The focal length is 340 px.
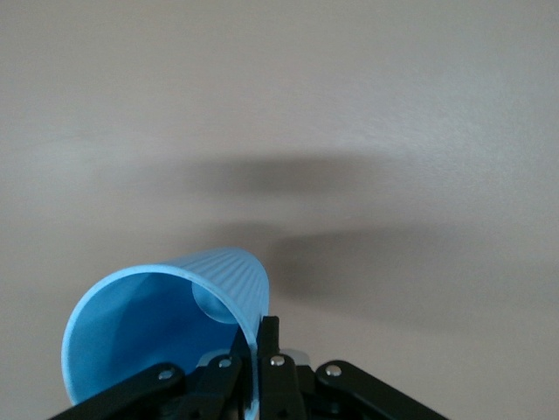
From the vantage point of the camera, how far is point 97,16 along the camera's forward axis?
27.6 cm

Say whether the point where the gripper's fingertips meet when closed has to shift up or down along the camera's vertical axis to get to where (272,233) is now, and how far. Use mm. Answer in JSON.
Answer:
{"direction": "up", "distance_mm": 42}

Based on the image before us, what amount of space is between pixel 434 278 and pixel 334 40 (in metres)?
0.189

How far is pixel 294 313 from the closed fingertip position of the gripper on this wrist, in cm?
12.1

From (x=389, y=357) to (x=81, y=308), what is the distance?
0.227m

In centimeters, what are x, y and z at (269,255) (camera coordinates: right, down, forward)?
(-1.0, 3.6, 27.8)

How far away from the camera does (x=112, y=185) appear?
298mm

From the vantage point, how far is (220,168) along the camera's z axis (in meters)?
0.274

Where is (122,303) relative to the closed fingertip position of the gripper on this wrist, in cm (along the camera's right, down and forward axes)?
(-6.9, -1.3, 0.6)

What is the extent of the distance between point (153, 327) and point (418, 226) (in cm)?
19.2

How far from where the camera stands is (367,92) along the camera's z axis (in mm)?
242

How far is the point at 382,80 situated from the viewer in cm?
23.9

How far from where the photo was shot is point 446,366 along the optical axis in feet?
0.854

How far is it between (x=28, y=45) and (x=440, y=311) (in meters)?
0.409

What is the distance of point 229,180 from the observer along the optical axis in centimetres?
27.4

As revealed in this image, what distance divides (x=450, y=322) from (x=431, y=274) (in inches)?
1.59

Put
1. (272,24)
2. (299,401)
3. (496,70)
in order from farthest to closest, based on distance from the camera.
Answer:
1. (272,24)
2. (496,70)
3. (299,401)

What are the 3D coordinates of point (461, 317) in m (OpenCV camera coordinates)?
(0.135, 0.080, 0.253)

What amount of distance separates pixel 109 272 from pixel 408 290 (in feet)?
0.862

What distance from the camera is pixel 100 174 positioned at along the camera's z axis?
0.298 metres

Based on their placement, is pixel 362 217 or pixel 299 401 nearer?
pixel 299 401

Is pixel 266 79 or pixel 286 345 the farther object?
pixel 286 345

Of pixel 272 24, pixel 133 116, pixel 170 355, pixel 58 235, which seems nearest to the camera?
pixel 170 355

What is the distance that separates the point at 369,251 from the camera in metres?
0.260

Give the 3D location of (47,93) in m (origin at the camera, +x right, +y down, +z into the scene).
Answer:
(-0.208, -0.105, 0.297)

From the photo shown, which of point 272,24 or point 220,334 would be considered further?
point 272,24

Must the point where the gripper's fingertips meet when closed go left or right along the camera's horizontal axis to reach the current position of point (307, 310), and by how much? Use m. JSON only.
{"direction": "right", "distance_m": 0.032}
